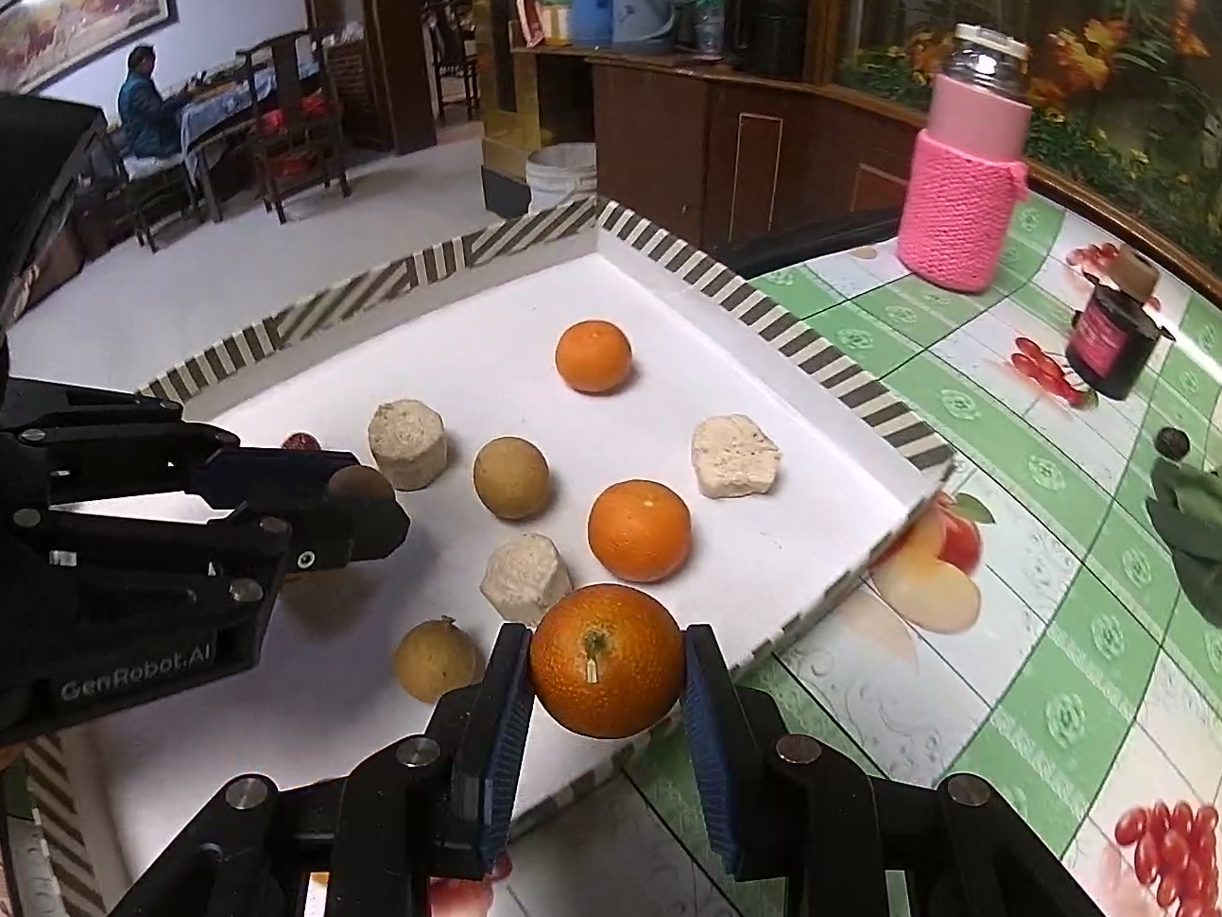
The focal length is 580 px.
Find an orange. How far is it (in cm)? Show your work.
Location: (605, 652)
Edge pixels: (529, 661), (683, 661)
Apparent size = 683 - 529 = 154 px
Physical size ≈ 2.9 cm
Depth = focal length * physical size / apparent size = 580 * 2.9 / 154 = 10.9 cm
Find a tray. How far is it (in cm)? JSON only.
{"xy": [457, 316], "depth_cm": 27.0}
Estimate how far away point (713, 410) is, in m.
0.236
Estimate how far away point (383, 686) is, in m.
0.162
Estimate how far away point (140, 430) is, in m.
0.126
